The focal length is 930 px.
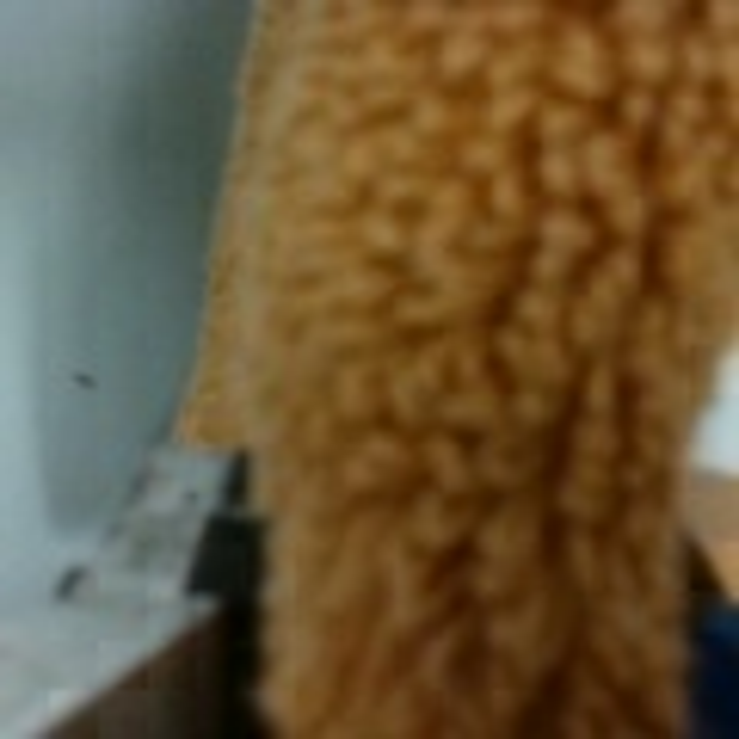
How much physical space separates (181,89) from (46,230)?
0.032m

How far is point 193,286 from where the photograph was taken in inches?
6.27

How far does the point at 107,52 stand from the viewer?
14.4 centimetres

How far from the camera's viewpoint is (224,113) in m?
0.150

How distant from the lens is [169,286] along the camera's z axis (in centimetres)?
15.8

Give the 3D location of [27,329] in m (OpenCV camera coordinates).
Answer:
(-0.062, -0.012, 0.157)

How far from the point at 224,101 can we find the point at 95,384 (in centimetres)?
5.3

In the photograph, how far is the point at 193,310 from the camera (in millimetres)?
161

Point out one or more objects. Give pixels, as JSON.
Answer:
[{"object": "nubby towel", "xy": [464, 354]}]

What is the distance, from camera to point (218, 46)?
146 mm

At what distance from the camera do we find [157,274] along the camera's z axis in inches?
6.19

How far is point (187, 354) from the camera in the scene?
0.538 feet

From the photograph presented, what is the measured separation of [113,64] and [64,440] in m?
0.065

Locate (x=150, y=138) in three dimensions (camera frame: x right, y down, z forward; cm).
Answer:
(-3.9, -4.1, 14.9)
